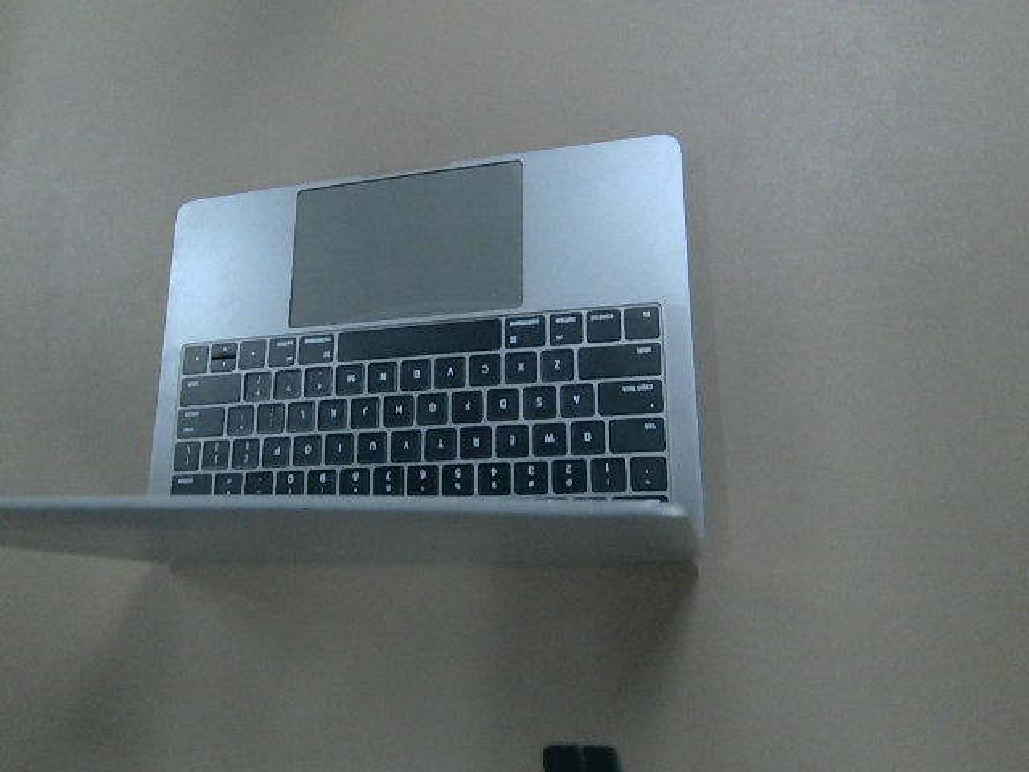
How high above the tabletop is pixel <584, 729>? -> Approx. 0 millimeters.
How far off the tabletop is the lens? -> Approx. 362 millimeters.
